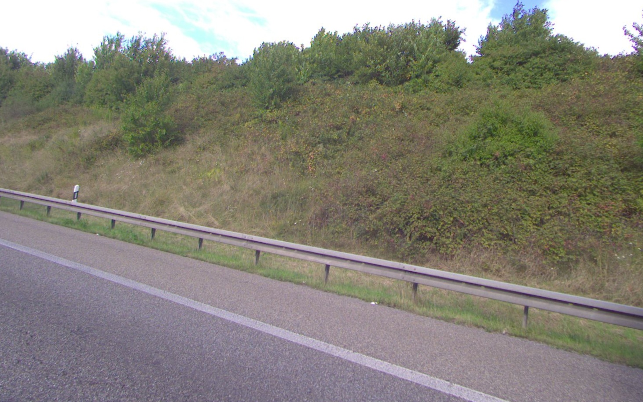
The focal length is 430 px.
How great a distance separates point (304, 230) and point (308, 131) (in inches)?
296

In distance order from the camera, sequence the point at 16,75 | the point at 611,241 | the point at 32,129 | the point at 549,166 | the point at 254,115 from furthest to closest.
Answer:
the point at 16,75, the point at 32,129, the point at 254,115, the point at 549,166, the point at 611,241

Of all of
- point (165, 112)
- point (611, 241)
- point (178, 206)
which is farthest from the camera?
point (165, 112)

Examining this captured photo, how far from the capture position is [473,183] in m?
12.6

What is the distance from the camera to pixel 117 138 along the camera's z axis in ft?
88.8

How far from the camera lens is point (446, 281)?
775 cm

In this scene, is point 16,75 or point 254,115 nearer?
point 254,115

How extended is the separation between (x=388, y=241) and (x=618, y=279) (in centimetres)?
566

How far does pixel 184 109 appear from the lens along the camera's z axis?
27447mm

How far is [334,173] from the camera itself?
1783 cm

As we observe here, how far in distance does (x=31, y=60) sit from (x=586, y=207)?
222 ft

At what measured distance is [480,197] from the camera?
11973 millimetres

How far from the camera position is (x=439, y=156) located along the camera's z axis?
14.9 m

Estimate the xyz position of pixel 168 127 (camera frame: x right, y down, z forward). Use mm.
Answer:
(-8629, -4010, 24720)

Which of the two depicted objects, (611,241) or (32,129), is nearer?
(611,241)

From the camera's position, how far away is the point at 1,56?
54057 millimetres

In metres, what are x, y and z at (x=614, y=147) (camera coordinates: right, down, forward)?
(9.49, -1.66, 14.01)

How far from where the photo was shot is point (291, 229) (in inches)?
570

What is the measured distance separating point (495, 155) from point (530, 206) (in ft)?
7.32

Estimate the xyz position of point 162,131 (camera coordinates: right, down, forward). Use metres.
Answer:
(-8.88, -3.70, 24.38)

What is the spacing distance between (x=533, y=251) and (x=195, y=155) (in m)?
17.9

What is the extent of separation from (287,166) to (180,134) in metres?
10.1

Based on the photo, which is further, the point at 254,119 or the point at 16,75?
the point at 16,75
